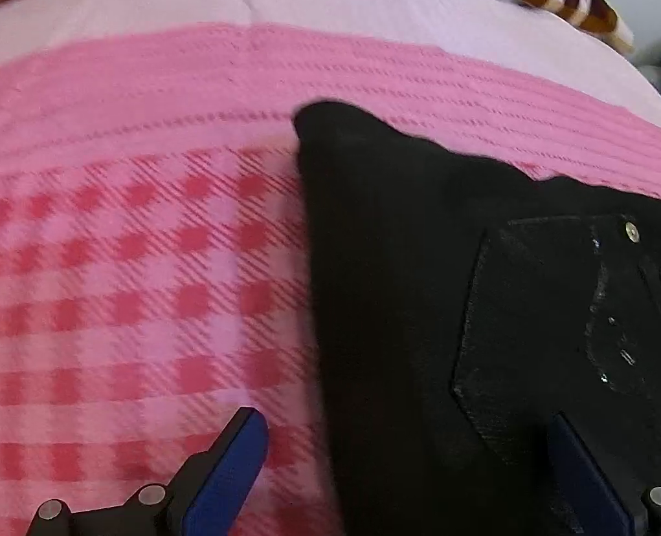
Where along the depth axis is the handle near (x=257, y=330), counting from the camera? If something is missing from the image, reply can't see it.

can't see it

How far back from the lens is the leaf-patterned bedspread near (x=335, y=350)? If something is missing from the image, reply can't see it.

can't see it

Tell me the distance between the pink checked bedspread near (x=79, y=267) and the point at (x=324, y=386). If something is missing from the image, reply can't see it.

approximately 10.8 centimetres

